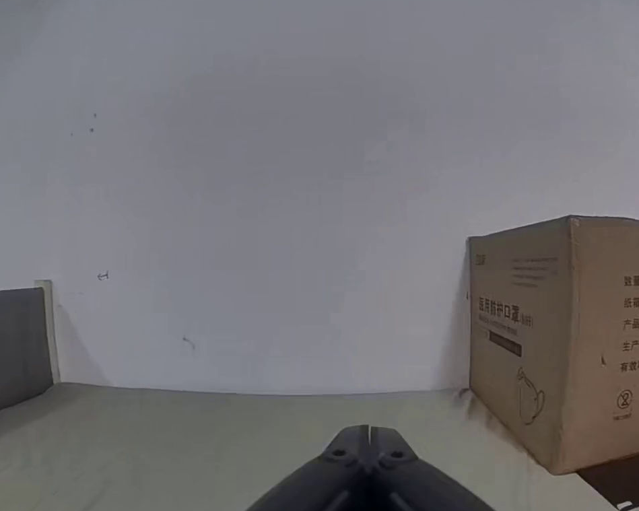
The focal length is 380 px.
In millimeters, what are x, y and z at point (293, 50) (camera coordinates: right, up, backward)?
(-105, 726, -1240)

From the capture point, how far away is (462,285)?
1.18 metres

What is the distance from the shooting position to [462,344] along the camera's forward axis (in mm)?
1174

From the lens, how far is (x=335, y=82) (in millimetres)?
1227

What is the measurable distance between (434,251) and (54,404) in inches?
52.41

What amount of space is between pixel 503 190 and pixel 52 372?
1.77 m

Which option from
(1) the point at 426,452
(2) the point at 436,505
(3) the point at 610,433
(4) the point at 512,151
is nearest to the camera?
(2) the point at 436,505

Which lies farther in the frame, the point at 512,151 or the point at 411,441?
the point at 512,151

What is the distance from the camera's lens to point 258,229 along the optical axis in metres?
1.23

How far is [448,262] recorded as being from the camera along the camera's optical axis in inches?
46.75

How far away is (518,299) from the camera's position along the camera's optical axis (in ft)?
2.61

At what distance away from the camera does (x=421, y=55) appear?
3.975 feet

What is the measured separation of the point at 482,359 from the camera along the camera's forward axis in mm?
1035

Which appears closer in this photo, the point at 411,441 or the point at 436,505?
the point at 436,505

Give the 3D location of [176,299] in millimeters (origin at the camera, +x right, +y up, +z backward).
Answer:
(-483, -142, -1231)

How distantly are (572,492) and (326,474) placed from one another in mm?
692

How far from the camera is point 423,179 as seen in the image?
120.0cm

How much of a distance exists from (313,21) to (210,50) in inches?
15.27

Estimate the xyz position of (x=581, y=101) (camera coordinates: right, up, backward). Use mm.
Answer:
(988, 613, -1166)

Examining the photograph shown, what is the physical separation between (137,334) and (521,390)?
3.925ft

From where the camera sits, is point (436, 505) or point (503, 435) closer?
point (436, 505)

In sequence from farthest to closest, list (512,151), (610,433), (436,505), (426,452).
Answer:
(512,151), (426,452), (610,433), (436,505)

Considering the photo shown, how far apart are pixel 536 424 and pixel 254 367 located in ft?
2.82
